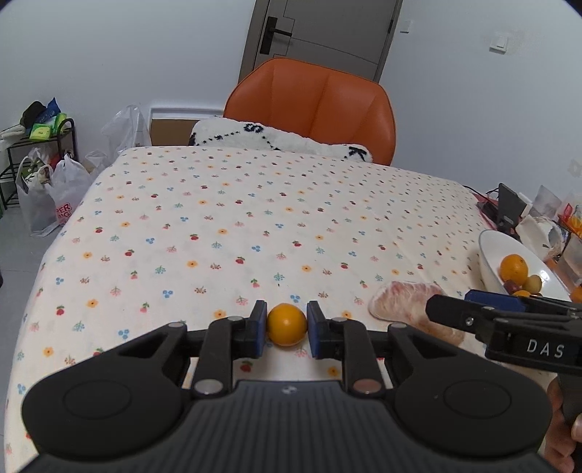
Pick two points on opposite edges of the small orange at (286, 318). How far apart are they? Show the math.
True size ~ 2.5 cm
Edges: (286, 303), (286, 346)
Size in the image = 346 - 303 = 43 px
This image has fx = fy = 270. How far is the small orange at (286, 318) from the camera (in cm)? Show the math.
Distance from the camera = focal length * true size / size in the image = 270 * 2.5 / 43 = 15.7 cm
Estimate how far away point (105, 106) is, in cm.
116.7
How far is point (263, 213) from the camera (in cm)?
27.0
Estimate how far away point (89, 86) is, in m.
1.045
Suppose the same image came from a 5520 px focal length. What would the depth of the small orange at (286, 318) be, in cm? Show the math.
Distance from the camera = focal length * true size / size in the image = 5520 * 2.5 / 43 = 320.9 cm
